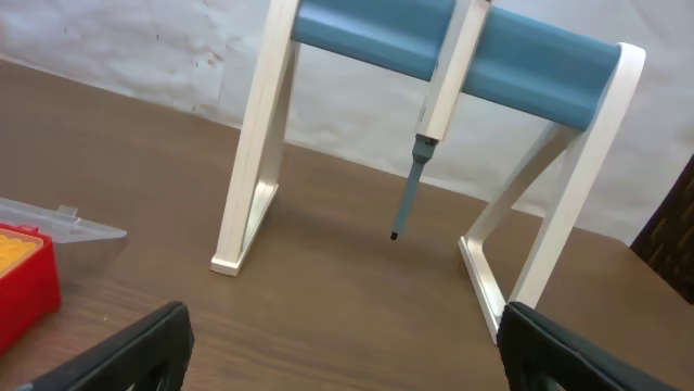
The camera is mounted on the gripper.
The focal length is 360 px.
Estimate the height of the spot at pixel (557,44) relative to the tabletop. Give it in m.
0.26 meters.

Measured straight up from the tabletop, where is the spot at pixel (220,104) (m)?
0.03 meters.

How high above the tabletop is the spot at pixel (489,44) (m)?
0.25 meters.

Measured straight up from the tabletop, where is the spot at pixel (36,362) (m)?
0.00 meters.

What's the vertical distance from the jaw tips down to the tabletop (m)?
0.18 meters.

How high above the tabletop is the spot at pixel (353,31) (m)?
0.23 meters.

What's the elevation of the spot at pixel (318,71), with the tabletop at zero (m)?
0.13 meters.

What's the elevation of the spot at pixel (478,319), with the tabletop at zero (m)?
0.00 meters.

